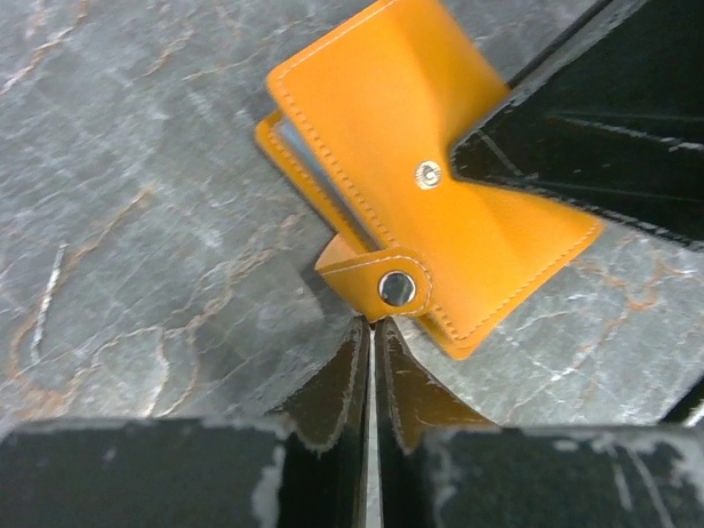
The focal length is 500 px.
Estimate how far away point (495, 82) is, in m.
0.17
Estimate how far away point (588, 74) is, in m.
0.12
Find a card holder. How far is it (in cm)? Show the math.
Pixel: (447, 246)
Endpoints: (317, 41), (505, 314)
Span in pixels = √((505 - 317)² + (314 - 41)²) = 331 px
Actual span ≈ 10.5 cm
Distance from the camera = focal length × actual span / span in pixels = 500 × 10.5 / 331 = 15.9 cm
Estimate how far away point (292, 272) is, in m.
0.16
